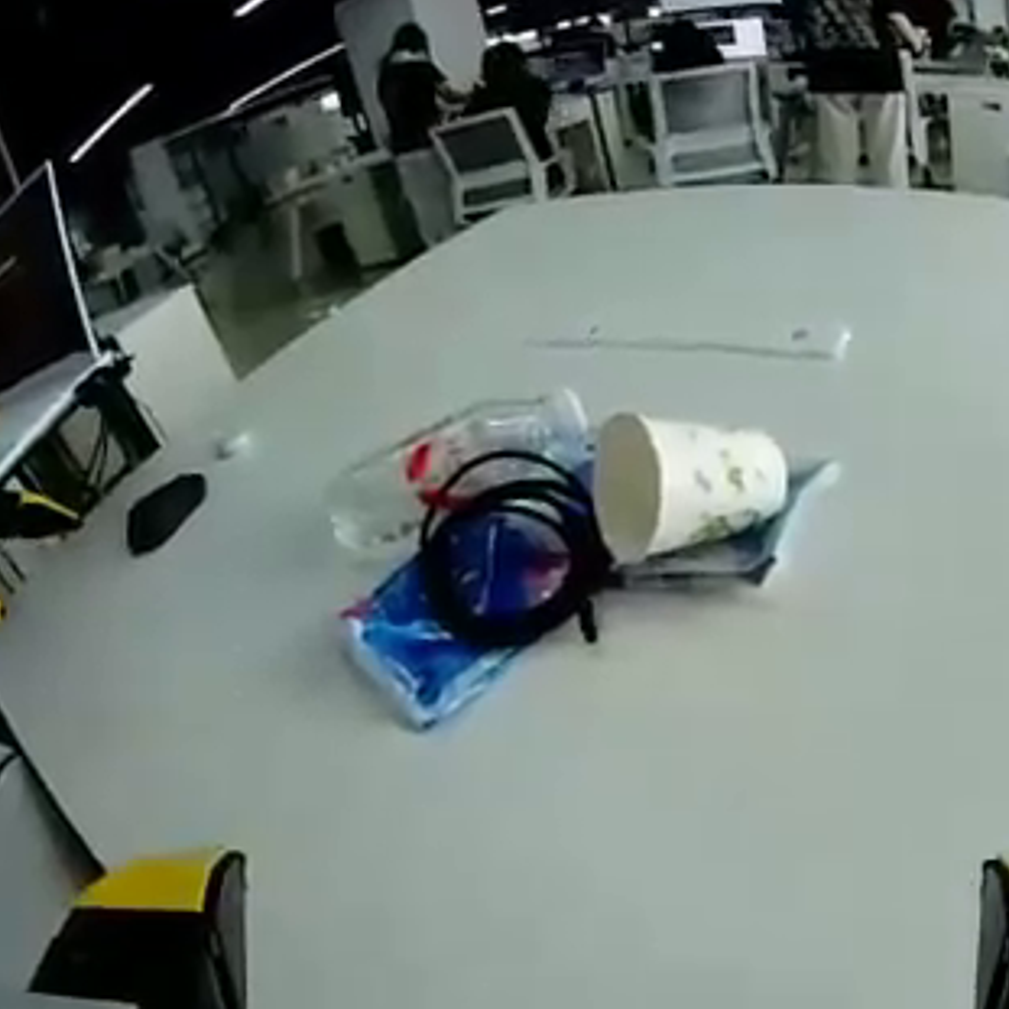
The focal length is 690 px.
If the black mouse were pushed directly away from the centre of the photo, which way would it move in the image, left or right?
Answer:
left
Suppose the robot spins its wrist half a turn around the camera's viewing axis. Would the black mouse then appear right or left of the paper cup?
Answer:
right
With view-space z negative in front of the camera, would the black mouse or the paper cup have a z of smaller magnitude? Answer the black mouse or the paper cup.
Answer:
the paper cup
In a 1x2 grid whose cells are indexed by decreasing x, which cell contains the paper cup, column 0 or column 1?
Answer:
column 0
